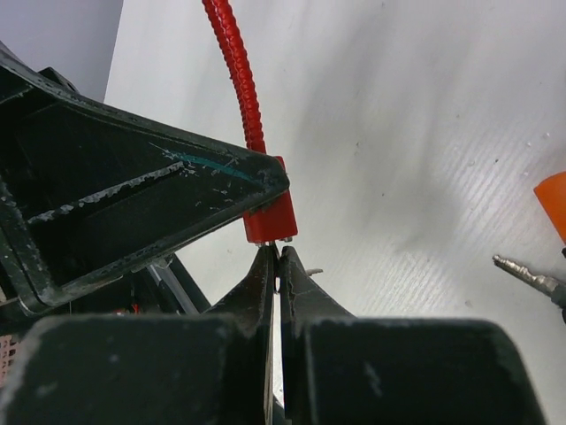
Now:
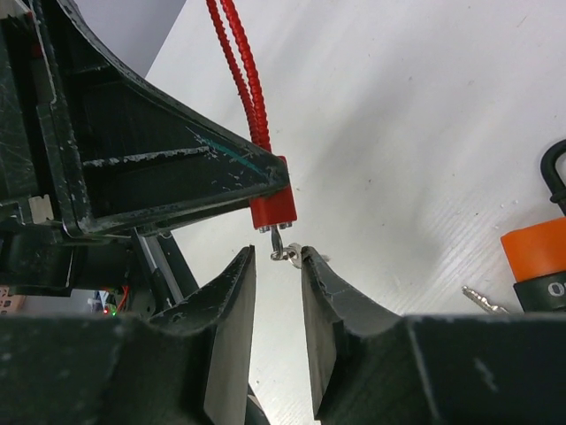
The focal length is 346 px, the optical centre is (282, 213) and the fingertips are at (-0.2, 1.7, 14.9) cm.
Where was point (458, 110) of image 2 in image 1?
[449, 32]
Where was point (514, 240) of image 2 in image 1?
[552, 190]
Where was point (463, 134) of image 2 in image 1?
[461, 61]
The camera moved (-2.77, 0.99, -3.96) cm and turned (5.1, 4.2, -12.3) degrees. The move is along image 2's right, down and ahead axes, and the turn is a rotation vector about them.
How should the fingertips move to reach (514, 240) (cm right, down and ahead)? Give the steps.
Match in image 1: (552, 190)
Lens distortion: small
With the camera's turn undone = (552, 190) rotated by (-5.1, -4.2, 12.3) degrees = (510, 274)
Shift in y = 274 − 240 = 34 px
Pixels from centre = 274 − 213 = 61 px
Depth = (focal length × move down − pixels from centre × move ahead) / shift = (346 × 0.99 − 61 × (-3.96)) / 34 = (342.54 − (-241.56)) / 34 = 584.1 / 34 = 17.2 cm
Right of the camera = (x − centre x) × depth / focal length = (514 − 282) × 17.2 / 346 = 11.5 cm
Down from the camera = (y − centre y) × depth / focal length = (240 − 213) × 17.2 / 346 = 1.3 cm
Offset = (right, down, depth) − fingertips = (11.5, 1.3, 17.2) − (-0.2, 1.7, 14.9) = (11.7, -0.4, 2.3) cm
Between the fingers? no
